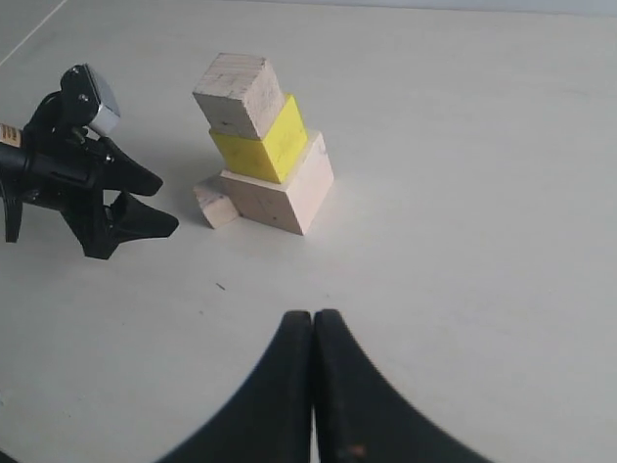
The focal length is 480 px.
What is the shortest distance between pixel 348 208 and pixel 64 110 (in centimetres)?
29.0

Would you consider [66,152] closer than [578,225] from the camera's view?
Yes

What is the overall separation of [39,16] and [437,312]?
977 millimetres

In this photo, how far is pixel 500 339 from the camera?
0.42 metres

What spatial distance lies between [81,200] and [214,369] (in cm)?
19.7

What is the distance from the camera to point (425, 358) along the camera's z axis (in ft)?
1.40

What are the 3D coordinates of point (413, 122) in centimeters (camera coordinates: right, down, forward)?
(12.6, -13.1, 57.9)

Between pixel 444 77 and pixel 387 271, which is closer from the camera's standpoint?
pixel 387 271

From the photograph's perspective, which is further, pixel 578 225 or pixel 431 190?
pixel 431 190

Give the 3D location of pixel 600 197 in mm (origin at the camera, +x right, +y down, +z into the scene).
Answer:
(283, -33, 471)

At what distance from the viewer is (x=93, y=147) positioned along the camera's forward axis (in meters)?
0.42

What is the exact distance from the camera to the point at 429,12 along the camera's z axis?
0.69 m

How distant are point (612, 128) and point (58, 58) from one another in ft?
2.83

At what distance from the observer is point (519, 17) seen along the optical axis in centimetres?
63.8

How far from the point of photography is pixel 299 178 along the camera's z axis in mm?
475

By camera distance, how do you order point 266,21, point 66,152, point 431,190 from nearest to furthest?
point 66,152
point 431,190
point 266,21

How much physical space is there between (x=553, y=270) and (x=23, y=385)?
531mm

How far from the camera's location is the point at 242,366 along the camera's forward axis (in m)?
0.46

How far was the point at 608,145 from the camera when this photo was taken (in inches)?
19.70

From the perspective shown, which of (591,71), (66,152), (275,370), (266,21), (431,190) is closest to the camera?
(275,370)

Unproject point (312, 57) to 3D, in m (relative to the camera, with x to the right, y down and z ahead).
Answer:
(0.006, -0.253, 0.692)

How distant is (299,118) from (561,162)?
27.7 centimetres

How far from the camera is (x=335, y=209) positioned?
533 mm
